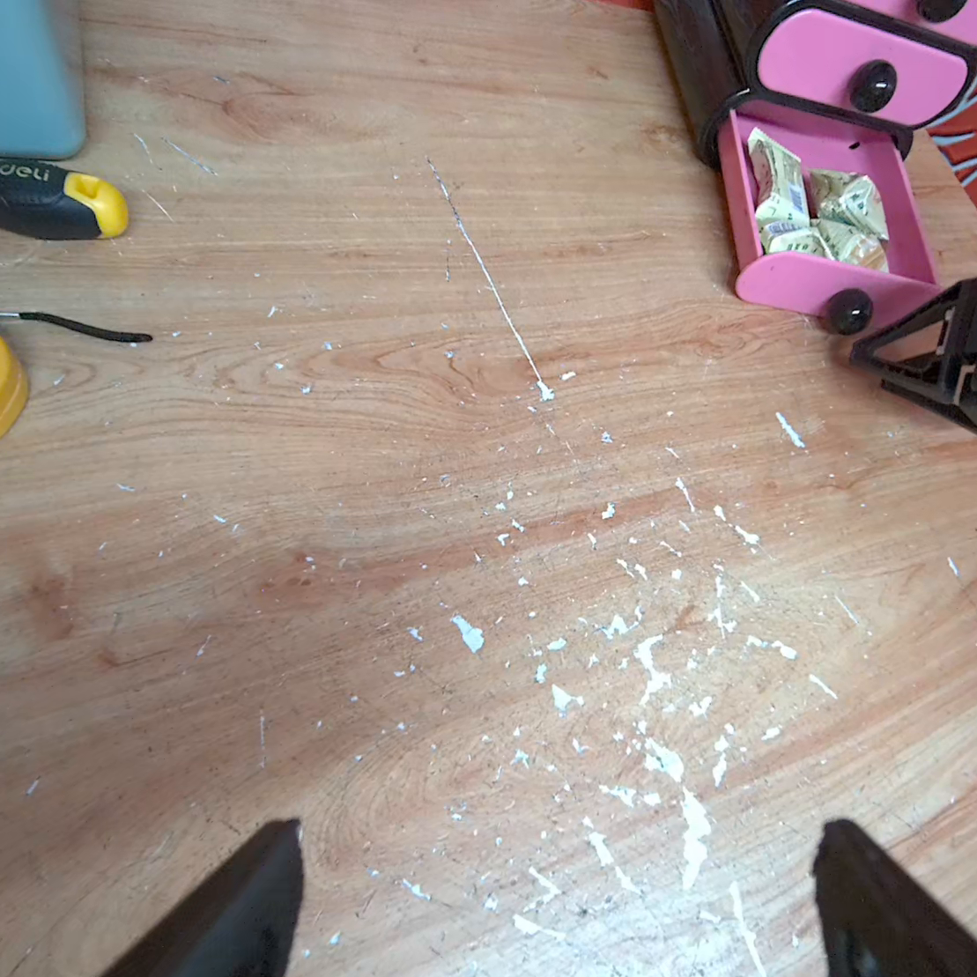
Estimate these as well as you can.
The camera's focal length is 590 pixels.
### How far does the hand need to go straight ahead to be even with the pink bottom drawer located at <786, 280>? Use inches.
Around 14.8 in forward.

### How far should the hand move laterally to line up with the pink bottom drawer located at <786, 280>? Use inches.
Should be 6.5 in to the right.

### In this wrist-cam shot, should you move up or down to point straight at the pink bottom drawer located at <786, 280>?
Up, in the camera frame.

